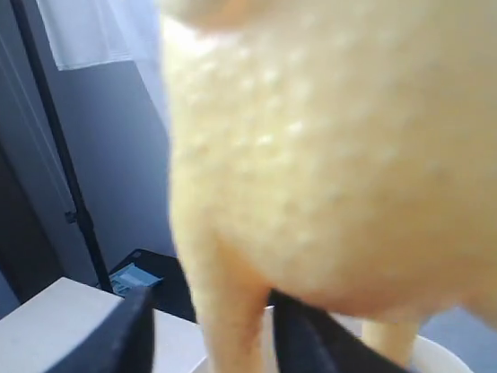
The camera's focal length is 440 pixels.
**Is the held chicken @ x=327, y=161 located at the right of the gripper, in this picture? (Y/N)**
Y

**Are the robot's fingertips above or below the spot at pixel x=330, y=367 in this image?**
above

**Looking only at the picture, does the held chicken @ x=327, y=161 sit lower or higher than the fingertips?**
higher

